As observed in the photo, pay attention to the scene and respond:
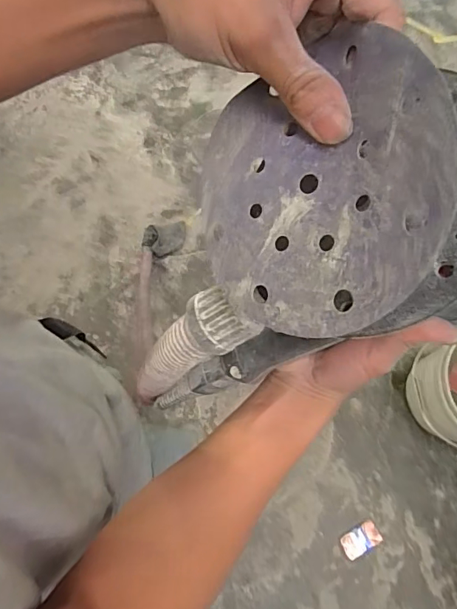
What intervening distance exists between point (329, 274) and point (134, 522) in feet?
0.820

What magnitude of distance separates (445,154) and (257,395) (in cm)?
26.7

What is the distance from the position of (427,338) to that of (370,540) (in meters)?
1.242

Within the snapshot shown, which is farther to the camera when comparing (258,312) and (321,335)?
(258,312)

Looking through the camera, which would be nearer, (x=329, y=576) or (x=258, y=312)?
(x=258, y=312)

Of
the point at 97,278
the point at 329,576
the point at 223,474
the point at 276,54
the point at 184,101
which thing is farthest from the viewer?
the point at 184,101

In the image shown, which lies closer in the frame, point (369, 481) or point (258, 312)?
point (258, 312)

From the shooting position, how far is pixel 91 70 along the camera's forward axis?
1.882m

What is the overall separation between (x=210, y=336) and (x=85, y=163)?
1557 mm

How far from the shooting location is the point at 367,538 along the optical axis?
136.5cm

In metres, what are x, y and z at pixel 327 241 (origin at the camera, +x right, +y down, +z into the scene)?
(0.046, -0.030, 0.219)

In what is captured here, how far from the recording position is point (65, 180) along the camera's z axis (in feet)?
5.472

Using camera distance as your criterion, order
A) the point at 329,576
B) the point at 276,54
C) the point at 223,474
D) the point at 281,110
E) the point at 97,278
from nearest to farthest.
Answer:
the point at 276,54, the point at 281,110, the point at 223,474, the point at 329,576, the point at 97,278

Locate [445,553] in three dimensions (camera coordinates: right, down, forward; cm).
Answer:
(58.6, 66.7, 136.1)

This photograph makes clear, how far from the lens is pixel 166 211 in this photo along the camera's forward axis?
1.642 m

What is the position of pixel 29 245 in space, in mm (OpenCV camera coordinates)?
(-702, -211, 1616)

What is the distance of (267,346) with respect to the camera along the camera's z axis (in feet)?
1.237

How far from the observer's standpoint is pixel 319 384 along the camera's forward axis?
0.378 meters

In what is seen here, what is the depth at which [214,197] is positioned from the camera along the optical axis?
0.263 metres

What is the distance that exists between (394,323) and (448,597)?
1.447 meters

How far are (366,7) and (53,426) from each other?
1.187ft

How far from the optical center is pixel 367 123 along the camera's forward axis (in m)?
0.202

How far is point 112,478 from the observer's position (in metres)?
0.470
